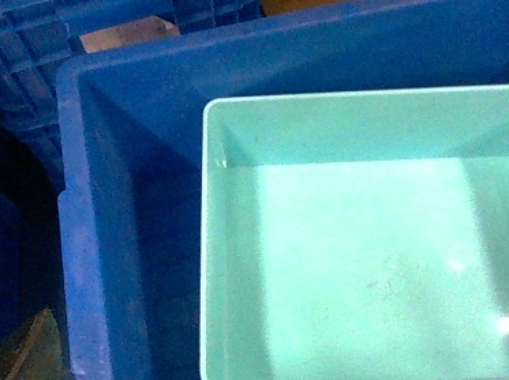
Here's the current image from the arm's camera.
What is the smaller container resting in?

A larger blue bin.

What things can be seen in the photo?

A pale turquoise tub, a blue bin around it, and part of a blue crate with openings in its side.

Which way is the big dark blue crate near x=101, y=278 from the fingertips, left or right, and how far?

About 9.3 cm left.

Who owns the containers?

The photo can't tell me that.

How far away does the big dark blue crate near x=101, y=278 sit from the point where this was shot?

The big dark blue crate near x=101, y=278 sits about 33.3 cm away.

